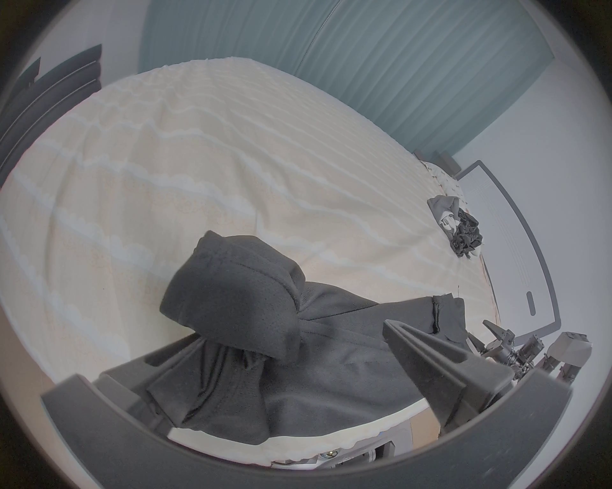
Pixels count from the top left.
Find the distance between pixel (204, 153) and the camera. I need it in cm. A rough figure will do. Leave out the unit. 18
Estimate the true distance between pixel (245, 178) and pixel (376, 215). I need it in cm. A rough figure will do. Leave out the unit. 25
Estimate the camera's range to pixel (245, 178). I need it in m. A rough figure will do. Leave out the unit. 0.20
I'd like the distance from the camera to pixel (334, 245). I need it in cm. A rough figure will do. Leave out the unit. 22
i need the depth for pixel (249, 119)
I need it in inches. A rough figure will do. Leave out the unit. 11
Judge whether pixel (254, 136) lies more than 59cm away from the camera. No.
